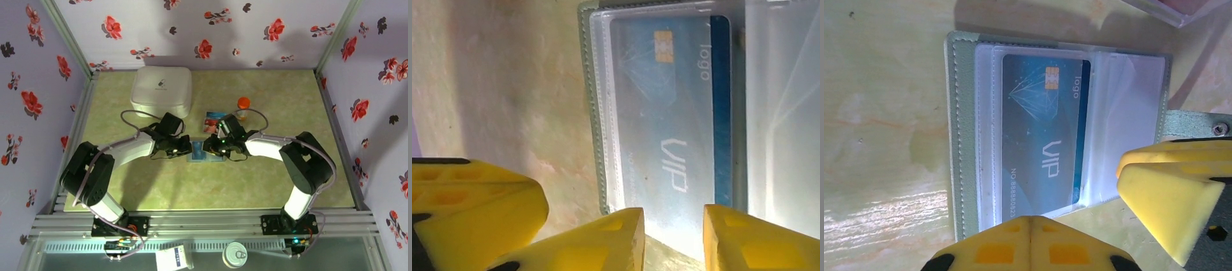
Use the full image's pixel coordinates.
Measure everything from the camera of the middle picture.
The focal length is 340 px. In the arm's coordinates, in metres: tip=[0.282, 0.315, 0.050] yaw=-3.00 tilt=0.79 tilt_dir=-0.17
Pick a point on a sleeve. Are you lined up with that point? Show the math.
Sleeve: at (673, 113)
Going straight down, the gripper lands at: (730, 185)
Error right in the image ≈ -0.022 m
Error up in the image ≈ 0.020 m
Image right, in the arm's axes = (cos(yaw), sin(yaw)) = (cos(-3.00), sin(-3.00)) = (-0.990, -0.141)
Image up, in the arm's axes = (-sin(yaw), cos(yaw)) = (0.141, -0.990)
Move = error right × image right + error up × image up = -0.022 × (-0.990, -0.141) + 0.020 × (0.141, -0.990) = (0.025, -0.017) m
Target = tip + move = (0.282, 0.315) + (0.025, -0.017) = (0.307, 0.298) m
Length of the move = √(0.025² + (-0.017)²) = 0.030 m
Lined up (within 0.02 m)? 0.030 ≥ 0.02, so no
